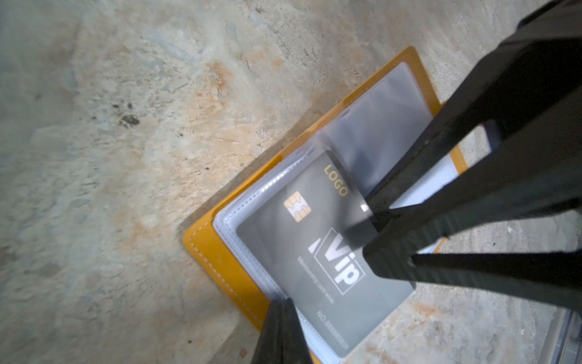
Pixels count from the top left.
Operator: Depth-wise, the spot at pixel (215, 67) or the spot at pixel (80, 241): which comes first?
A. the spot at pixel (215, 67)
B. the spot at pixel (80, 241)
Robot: B
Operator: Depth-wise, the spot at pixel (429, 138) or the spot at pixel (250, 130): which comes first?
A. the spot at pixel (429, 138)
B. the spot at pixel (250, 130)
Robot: A
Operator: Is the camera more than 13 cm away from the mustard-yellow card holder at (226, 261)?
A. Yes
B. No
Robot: B
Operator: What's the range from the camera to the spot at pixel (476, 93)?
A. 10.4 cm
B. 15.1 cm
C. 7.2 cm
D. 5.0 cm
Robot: C
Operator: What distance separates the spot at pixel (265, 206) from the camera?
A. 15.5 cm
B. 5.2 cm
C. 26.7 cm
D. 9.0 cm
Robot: D
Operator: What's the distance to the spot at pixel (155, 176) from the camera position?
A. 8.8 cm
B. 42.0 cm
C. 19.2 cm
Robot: A
